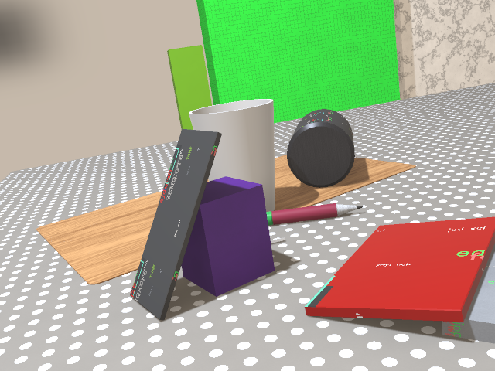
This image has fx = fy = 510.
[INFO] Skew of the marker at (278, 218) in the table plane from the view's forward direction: 85°
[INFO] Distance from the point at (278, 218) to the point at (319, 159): 5 inches
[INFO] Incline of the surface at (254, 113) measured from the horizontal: 83°
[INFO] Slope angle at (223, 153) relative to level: 83°
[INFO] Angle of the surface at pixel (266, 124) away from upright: 7°
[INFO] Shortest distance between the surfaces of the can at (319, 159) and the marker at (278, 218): 3 inches
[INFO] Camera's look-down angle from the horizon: 15°
